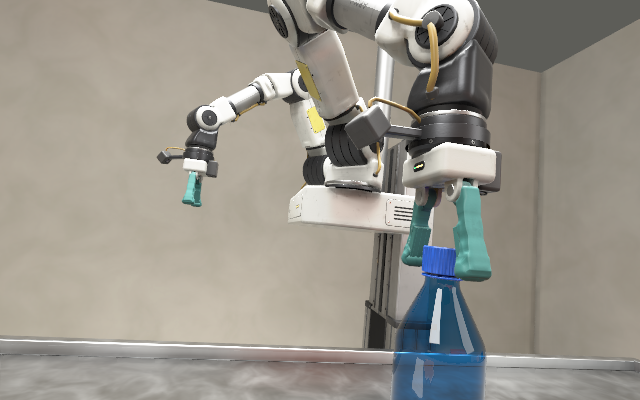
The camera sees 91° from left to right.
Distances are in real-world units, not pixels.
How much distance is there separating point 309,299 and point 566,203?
6.895ft

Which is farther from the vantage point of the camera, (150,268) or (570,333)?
(570,333)

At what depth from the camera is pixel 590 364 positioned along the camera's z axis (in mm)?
698

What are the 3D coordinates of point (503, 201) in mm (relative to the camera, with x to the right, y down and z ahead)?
(1530, 13, 2627)

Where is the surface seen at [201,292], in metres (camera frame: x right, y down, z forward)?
(-0.803, 0.627, 2.135)

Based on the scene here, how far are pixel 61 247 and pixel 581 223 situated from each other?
356.9 cm

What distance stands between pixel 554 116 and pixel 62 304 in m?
3.87

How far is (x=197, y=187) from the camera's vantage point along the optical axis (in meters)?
0.77

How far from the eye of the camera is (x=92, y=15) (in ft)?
7.07

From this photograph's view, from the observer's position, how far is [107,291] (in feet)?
6.67

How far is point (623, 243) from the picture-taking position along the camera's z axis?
6.630 ft

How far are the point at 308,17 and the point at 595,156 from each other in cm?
270.4

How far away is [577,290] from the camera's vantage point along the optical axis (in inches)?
89.48

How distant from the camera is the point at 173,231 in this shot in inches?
84.05

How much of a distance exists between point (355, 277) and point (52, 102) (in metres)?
2.37

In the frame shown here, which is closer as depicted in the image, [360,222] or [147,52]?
[360,222]

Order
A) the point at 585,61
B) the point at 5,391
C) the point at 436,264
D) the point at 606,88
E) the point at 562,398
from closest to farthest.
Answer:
the point at 436,264 → the point at 5,391 → the point at 562,398 → the point at 606,88 → the point at 585,61

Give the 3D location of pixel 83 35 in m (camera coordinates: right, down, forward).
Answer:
(-1.602, -1.115, 2.135)

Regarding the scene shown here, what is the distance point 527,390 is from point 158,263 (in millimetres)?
2114

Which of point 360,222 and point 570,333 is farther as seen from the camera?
point 570,333

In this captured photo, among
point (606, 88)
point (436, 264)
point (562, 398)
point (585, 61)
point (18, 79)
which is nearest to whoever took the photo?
point (436, 264)

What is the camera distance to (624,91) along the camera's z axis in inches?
83.44

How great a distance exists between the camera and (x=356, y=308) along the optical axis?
7.617 feet
